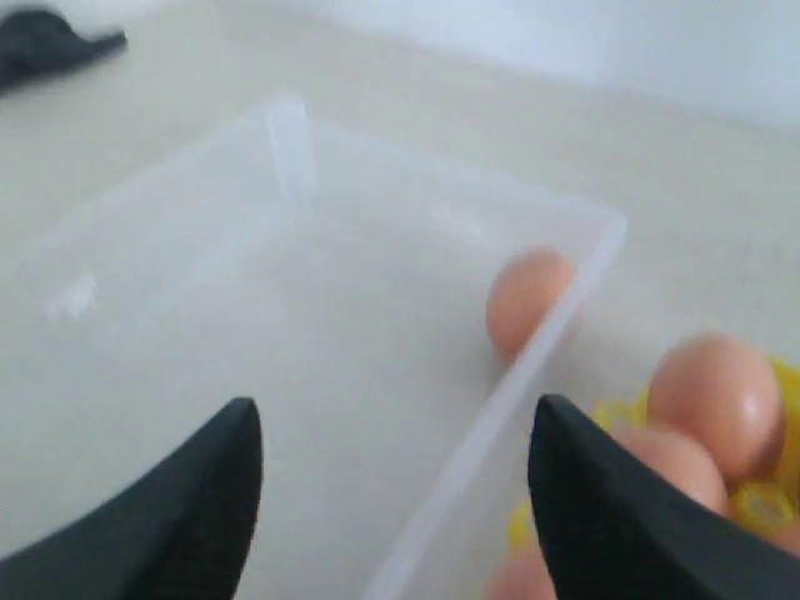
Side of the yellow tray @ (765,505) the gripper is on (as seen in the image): left
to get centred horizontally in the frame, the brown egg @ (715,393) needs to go left.
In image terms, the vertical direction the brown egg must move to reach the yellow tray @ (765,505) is down.
